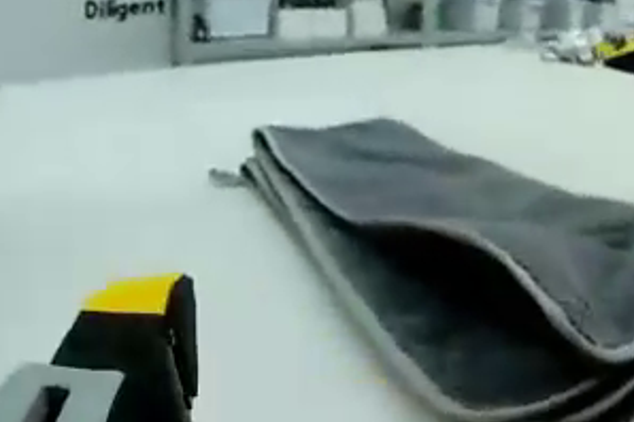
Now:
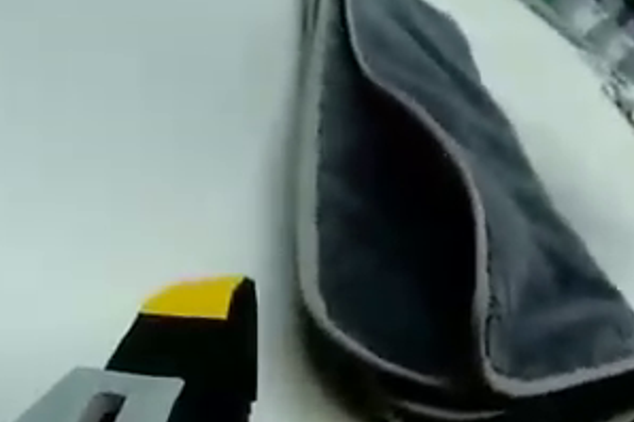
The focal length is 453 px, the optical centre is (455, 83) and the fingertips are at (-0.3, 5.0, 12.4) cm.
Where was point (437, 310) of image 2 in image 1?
[536, 340]
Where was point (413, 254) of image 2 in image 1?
[491, 318]
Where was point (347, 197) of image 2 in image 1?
[409, 317]
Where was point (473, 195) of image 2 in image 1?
[492, 249]
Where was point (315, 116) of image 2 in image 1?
[344, 281]
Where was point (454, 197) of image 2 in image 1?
[480, 261]
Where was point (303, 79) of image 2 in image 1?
[314, 262]
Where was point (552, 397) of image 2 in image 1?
out of view
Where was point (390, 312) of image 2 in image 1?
[506, 369]
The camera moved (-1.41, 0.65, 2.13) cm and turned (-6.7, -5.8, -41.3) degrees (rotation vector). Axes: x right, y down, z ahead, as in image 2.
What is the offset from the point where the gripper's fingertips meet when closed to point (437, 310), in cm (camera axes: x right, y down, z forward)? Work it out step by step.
Same point in image 1: (536, 340)
Lens distortion: too large to triangulate
Estimated depth ≈ 13.9 cm
Right of the camera ≈ -0.6 cm
Down from the camera ≈ 7.6 cm
Offset = (right, down, depth) − fingertips = (-0.6, 7.6, 13.9) − (-0.3, 5.0, 12.4) = (-0.3, 2.6, 1.5) cm
Between the fingers? no
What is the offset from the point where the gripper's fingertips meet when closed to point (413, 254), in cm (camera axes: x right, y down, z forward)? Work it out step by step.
Same point in image 1: (491, 318)
Lens distortion: too large to triangulate
Estimated depth ≈ 15.8 cm
Right of the camera ≈ -1.5 cm
Down from the camera ≈ 6.3 cm
Offset = (right, down, depth) − fingertips = (-1.5, 6.3, 15.8) − (-0.3, 5.0, 12.4) = (-1.2, 1.3, 3.4) cm
Between the fingers? no
